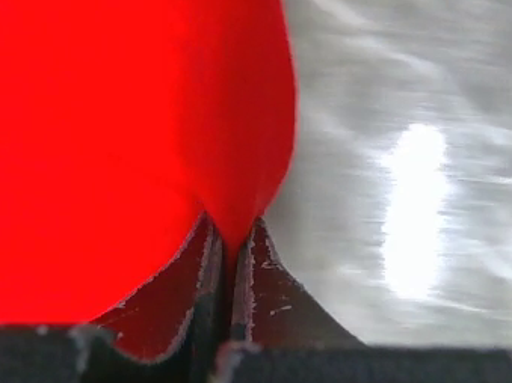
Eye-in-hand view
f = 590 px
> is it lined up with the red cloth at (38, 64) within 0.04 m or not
No
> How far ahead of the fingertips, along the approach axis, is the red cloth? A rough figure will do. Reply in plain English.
The along-axis distance from the fingertips to the red cloth works out to 0.05 m.
